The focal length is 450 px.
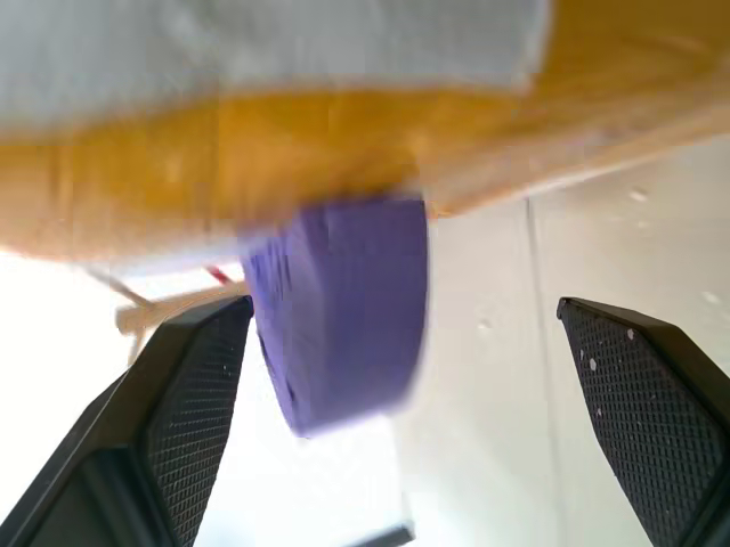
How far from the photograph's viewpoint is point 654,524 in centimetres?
7.3

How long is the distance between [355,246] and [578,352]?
0.058 metres

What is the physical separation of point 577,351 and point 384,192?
5.8 cm

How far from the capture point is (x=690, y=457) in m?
0.065

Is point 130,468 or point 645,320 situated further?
point 645,320

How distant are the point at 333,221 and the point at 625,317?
58 millimetres

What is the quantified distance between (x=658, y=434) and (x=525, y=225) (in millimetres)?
196

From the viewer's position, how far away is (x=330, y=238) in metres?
0.076

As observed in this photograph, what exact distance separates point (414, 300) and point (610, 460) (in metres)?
0.049

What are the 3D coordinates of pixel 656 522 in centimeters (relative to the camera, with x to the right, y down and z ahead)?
(4.7, 4.0, 7.2)

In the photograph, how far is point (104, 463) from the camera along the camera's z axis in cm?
5.7

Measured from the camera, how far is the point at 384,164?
0.228 ft

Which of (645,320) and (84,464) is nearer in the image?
(84,464)

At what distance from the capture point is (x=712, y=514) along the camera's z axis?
6.5 centimetres

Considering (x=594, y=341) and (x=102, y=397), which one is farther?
(x=594, y=341)

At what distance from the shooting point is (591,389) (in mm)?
93

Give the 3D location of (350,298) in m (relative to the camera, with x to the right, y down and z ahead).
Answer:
(-0.003, 0.004, 0.082)

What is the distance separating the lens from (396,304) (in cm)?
8.5

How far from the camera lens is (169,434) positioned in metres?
0.063

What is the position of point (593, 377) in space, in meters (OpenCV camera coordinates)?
(0.047, 0.021, 0.093)
